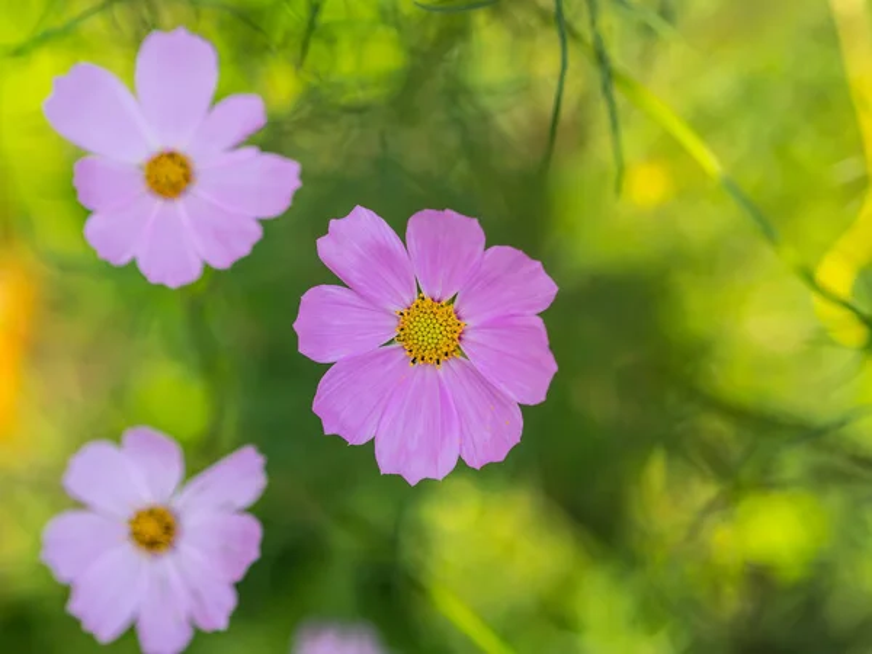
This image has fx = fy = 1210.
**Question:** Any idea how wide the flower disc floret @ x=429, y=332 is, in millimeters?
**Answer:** 16

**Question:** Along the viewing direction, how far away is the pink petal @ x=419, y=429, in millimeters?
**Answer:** 285

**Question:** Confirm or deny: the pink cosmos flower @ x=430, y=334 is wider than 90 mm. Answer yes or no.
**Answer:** no

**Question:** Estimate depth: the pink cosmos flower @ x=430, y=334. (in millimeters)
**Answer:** 294

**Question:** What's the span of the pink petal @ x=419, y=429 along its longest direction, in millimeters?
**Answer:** 28

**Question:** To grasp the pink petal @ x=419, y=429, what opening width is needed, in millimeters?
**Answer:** 19

